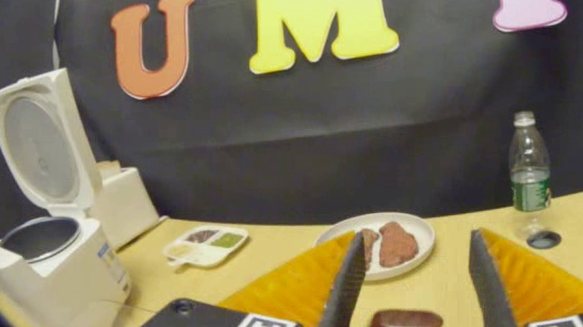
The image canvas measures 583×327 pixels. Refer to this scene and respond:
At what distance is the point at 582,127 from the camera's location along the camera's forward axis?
535 mm

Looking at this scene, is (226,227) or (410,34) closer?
(410,34)

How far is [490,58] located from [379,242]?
0.470 m

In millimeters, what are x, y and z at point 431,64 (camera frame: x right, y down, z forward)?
(281, -230, 628)

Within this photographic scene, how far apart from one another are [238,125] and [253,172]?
0.129 m

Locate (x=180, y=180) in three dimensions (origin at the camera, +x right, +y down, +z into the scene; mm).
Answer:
(-305, 62, 896)

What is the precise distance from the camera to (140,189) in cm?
82.3

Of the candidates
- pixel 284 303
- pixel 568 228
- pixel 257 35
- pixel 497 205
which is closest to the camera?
pixel 284 303

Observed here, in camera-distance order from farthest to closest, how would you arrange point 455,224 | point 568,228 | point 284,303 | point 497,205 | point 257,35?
1. point 257,35
2. point 497,205
3. point 455,224
4. point 568,228
5. point 284,303

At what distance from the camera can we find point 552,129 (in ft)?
1.851

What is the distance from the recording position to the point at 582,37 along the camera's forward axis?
0.476 metres

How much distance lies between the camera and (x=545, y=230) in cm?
43.1

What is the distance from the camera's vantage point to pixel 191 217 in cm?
92.2

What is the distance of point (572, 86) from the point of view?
1.703ft

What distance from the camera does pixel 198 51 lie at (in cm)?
81.0

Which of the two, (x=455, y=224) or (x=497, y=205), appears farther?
(x=497, y=205)

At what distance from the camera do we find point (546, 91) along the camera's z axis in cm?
54.7

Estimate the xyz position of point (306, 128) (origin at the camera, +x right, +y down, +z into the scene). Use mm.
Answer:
(33, -88, 762)

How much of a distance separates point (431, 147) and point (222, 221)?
57.5cm

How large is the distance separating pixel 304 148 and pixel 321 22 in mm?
321

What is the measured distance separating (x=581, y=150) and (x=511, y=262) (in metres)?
0.702

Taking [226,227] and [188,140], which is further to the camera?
[188,140]

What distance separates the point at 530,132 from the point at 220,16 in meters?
0.747
